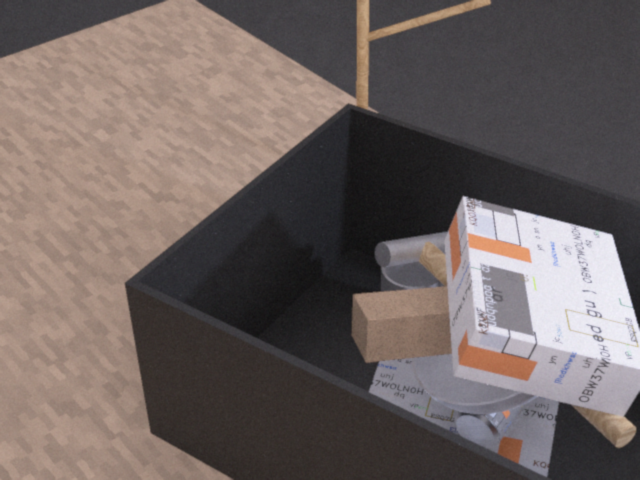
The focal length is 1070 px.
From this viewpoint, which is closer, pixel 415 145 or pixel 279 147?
pixel 415 145

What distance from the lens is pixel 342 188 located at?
135.1 cm

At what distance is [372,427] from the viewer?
3.083ft

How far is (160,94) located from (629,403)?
3.366 ft

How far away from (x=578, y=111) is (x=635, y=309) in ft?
5.699

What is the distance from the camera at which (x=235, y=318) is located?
4.063ft

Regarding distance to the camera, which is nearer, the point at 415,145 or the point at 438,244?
the point at 438,244

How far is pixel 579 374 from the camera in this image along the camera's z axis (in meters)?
0.960

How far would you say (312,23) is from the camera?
10.765 ft

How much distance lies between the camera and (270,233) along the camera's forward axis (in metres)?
1.238

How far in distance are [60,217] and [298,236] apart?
0.394m

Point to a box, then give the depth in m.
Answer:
[402, 324], 1.058 m

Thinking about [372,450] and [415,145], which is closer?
[372,450]

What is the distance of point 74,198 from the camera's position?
153.5 centimetres

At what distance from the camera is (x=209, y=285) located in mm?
1166

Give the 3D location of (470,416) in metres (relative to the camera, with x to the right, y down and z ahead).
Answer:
(0.159, 0.186, 1.131)

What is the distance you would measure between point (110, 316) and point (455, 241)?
18.87 inches

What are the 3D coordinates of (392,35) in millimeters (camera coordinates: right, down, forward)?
(217, -613, 3211)
